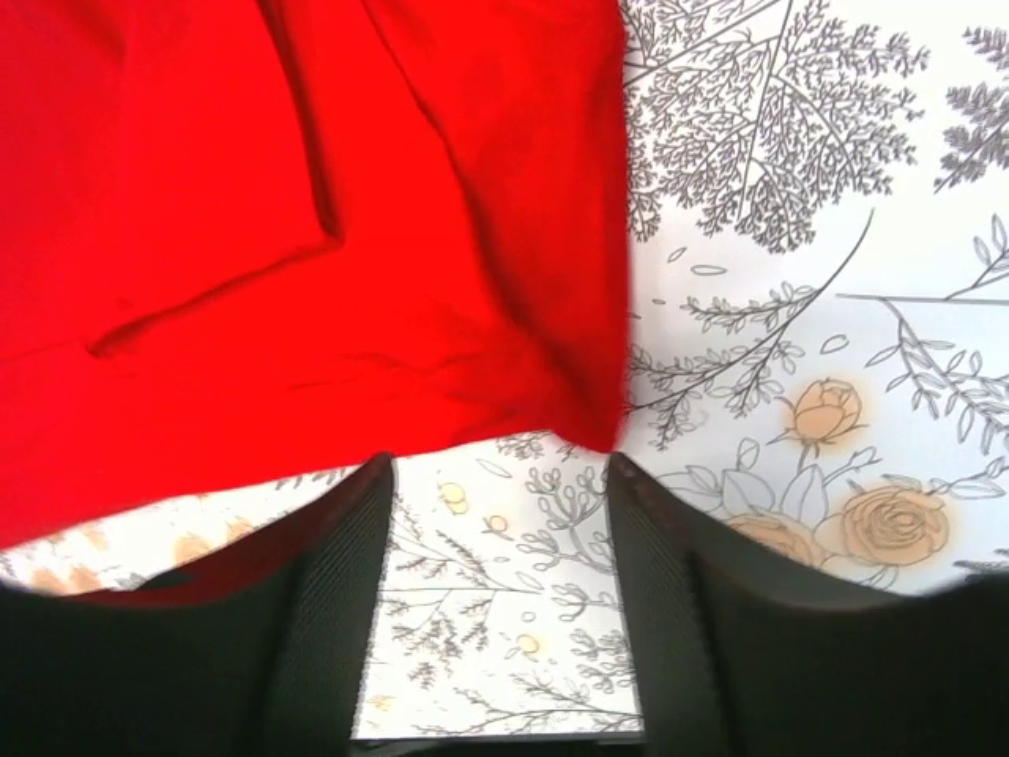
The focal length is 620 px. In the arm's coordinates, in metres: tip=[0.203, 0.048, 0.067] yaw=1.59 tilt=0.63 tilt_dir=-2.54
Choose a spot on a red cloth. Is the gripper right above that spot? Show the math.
Red cloth: at (312, 232)
Spot straight below the gripper: (563, 393)
Error right in the picture ≈ -0.086 m
Error up in the picture ≈ 0.046 m
Picture right, in the arm's axes = (cos(yaw), sin(yaw)) = (cos(1.59), sin(1.59)) = (-0.019, 1.000)
Picture up, in the arm's axes = (-sin(yaw), cos(yaw)) = (-1.000, -0.019)
Move = error right · picture right + error up · picture up = -0.086 · (-0.019, 1.000) + 0.046 · (-1.000, -0.019) = (-0.044, -0.087) m
Target = tip + move = (0.203, 0.048) + (-0.044, -0.087) = (0.159, -0.039) m
Length of the move = √((-0.044)² + (-0.087)²) = 0.097 m
Lined up (within 0.02 m)? 0.097 ≥ 0.02, so no
